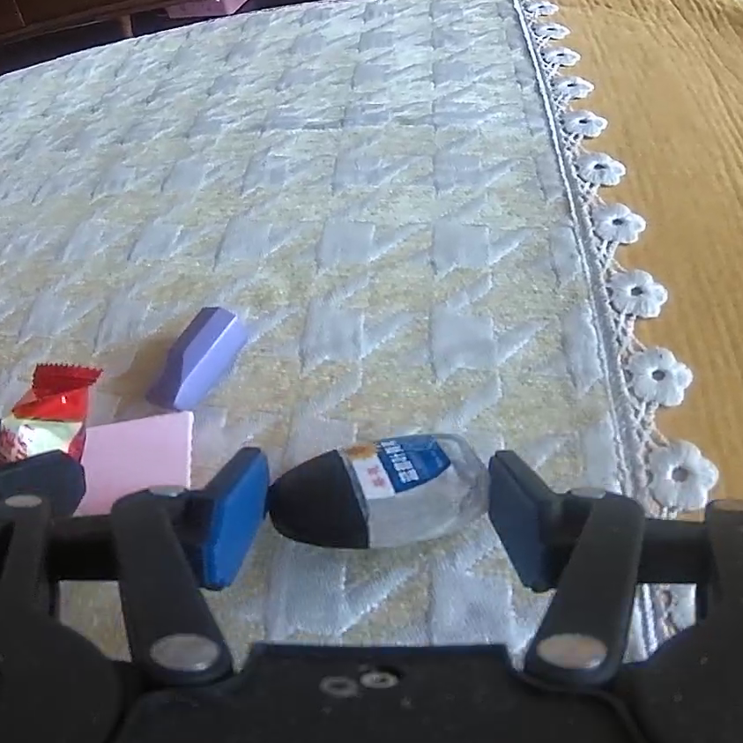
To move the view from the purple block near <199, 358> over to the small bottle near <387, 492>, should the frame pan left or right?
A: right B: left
A
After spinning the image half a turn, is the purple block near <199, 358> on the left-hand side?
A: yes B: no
B
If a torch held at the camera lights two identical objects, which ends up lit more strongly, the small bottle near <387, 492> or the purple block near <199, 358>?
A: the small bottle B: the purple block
A
